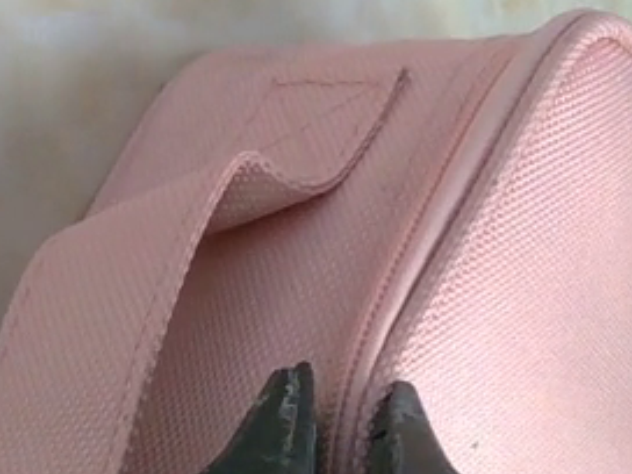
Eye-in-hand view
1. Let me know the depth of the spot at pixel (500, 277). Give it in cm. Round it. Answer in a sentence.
Measured from the camera, the spot at pixel (500, 277) is 16 cm away.
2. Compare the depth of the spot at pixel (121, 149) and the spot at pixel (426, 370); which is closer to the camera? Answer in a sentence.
Of the spot at pixel (121, 149) and the spot at pixel (426, 370), the lower depth value goes to the spot at pixel (426, 370).
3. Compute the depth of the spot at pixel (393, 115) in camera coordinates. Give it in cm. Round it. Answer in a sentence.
The spot at pixel (393, 115) is at a depth of 17 cm.
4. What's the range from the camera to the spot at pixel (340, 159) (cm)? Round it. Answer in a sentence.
The z-distance from the camera to the spot at pixel (340, 159) is 17 cm.
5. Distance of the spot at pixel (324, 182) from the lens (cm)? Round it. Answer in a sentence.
In camera coordinates, the spot at pixel (324, 182) has a depth of 16 cm.
